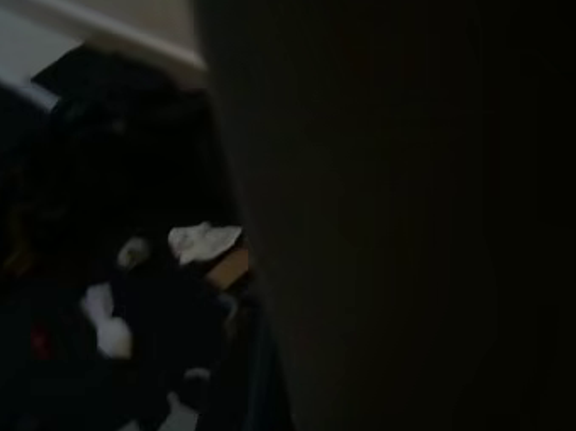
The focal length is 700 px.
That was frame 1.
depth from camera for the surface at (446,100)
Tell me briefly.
Around 38 millimetres.
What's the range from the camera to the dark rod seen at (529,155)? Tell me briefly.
38 millimetres.
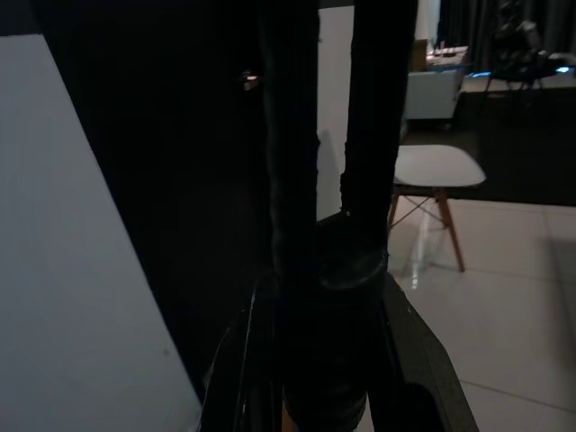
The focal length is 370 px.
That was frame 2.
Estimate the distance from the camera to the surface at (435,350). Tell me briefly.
About 69 millimetres.
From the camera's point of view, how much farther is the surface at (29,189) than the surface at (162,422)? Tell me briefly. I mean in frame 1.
The surface at (29,189) sits 182 millimetres further back.
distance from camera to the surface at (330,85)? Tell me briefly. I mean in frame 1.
Close to 39 millimetres.
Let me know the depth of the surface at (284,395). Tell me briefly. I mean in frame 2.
Its depth is about 82 millimetres.
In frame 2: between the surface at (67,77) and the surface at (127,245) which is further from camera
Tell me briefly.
It would be the surface at (127,245).
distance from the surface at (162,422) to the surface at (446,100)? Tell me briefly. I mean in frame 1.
Around 872 millimetres, point to point.
